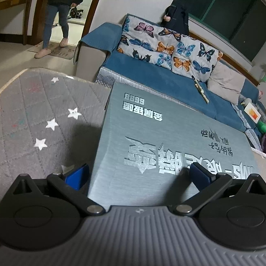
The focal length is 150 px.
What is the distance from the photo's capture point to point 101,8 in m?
1.246

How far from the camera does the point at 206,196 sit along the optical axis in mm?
66

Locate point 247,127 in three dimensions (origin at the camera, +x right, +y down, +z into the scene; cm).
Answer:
(128.6, -4.9, 137.1)

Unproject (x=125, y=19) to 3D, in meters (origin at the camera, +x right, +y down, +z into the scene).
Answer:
(-0.101, -1.173, 1.267)

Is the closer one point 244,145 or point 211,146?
point 211,146

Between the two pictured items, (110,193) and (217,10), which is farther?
(217,10)

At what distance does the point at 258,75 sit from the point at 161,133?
9.916 ft

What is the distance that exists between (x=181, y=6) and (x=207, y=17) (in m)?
0.966

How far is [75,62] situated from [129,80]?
430 mm

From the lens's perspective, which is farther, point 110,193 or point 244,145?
point 244,145

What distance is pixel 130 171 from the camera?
0.404 ft

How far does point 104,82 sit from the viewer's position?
1.040 meters

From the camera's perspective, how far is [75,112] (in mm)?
275

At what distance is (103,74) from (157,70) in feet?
1.810

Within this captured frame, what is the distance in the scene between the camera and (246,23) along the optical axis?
1.562 m

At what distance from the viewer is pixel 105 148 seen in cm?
13.0

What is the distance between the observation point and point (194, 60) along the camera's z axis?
4.682ft

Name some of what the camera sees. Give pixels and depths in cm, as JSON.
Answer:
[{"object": "rug", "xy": [24, 127], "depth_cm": 21.4}, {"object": "sofa", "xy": [177, 90], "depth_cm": 120.8}, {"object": "brushed-metal-look rectangular box", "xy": [157, 139], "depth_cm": 15.7}]
